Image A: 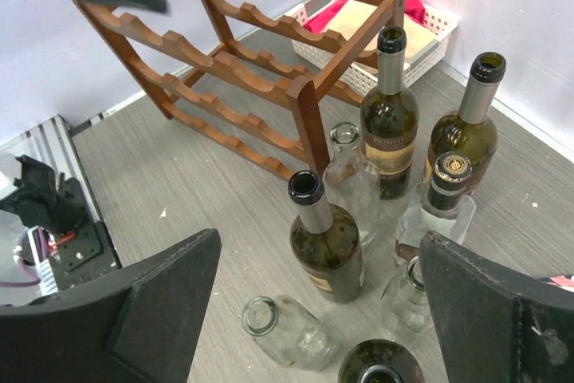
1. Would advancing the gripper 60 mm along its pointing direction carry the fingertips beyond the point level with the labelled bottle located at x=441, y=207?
nope
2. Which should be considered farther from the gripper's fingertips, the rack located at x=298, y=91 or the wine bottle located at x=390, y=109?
wine bottle
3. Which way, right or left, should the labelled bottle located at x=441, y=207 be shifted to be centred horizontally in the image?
left
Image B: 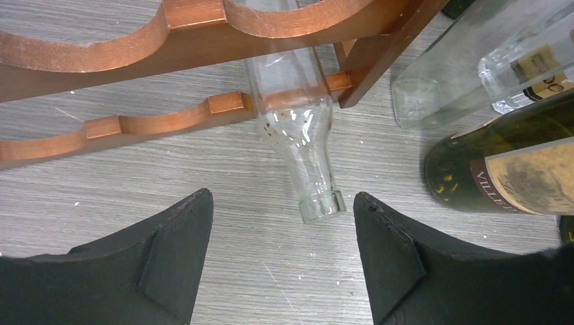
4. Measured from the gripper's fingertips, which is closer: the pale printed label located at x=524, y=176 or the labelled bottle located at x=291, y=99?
labelled bottle
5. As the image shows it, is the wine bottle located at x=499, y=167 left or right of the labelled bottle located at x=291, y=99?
right
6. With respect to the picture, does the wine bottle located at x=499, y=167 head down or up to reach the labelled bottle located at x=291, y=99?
up
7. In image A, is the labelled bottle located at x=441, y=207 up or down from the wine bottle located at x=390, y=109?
down
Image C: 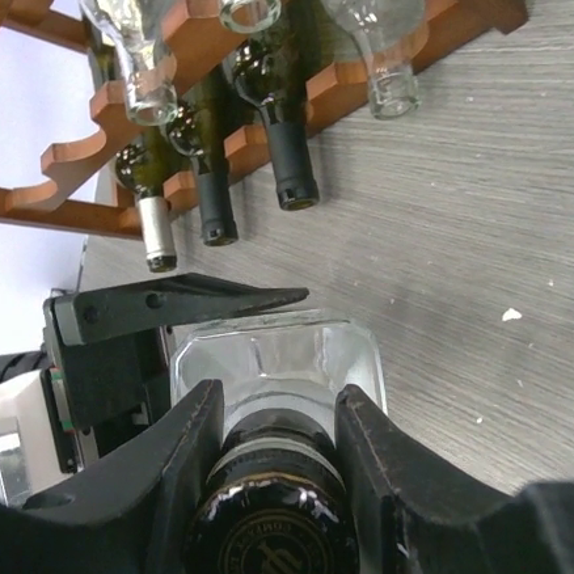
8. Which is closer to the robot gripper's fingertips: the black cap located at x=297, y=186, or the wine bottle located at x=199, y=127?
black cap
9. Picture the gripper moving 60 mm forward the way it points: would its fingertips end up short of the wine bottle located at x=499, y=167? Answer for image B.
nope
